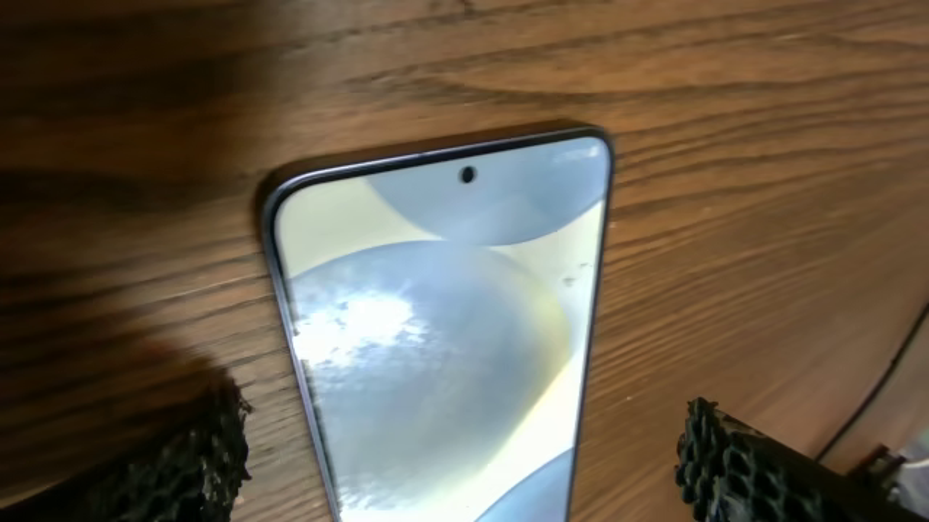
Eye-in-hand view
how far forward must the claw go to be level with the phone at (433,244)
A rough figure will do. about 19 millimetres
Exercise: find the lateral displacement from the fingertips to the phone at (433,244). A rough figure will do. left 6 millimetres
